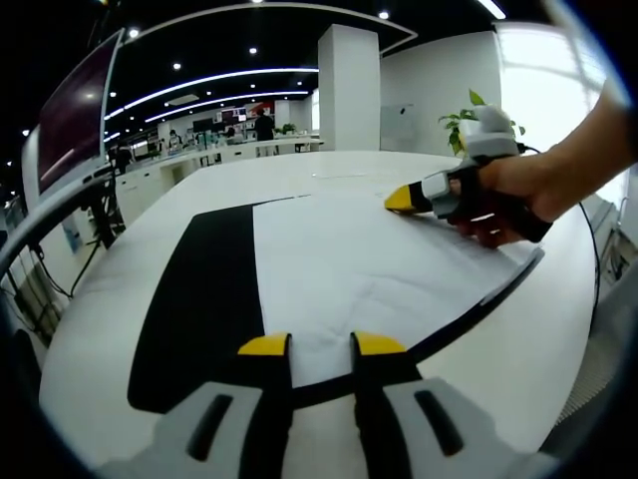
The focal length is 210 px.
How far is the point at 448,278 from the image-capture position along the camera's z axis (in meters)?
0.154

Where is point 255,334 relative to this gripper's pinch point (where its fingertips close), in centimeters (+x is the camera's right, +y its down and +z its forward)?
(-4.7, 0.5, 0.9)

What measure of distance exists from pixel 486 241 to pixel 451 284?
0.089 metres

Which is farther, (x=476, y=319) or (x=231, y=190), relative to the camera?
(x=231, y=190)

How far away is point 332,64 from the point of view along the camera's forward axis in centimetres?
210.2

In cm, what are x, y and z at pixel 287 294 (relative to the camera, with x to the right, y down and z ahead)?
(-2.6, 4.3, 15.7)

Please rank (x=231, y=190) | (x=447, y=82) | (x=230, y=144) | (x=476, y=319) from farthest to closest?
(x=230, y=144)
(x=447, y=82)
(x=231, y=190)
(x=476, y=319)

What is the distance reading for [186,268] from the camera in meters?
0.187

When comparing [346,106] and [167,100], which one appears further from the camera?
[167,100]

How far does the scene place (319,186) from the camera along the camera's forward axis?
1.406 ft

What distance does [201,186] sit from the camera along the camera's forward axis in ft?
1.693

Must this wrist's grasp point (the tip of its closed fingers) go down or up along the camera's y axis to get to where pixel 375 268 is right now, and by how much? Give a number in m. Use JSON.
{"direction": "up", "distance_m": 0.033}

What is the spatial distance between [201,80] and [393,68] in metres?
4.129

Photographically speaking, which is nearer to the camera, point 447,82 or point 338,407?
point 338,407

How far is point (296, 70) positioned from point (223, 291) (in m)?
5.547

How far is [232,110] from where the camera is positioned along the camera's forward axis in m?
3.960

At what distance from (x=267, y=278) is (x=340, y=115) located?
2852 mm

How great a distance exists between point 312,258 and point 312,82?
7.104 m

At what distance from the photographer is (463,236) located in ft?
0.688

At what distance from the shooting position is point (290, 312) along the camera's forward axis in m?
0.141

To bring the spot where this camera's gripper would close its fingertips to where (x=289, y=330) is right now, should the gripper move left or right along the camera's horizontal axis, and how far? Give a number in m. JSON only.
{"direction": "left", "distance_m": 0.025}

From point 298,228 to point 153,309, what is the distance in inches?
7.36

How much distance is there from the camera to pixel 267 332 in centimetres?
12.6

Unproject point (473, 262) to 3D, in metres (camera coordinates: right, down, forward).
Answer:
(0.149, 0.023, 0.167)

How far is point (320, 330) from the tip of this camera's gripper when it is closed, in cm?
1.2

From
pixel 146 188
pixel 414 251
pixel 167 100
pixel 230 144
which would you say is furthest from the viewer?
pixel 167 100

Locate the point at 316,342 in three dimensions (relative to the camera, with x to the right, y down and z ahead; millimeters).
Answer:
(-3, 64, 119)
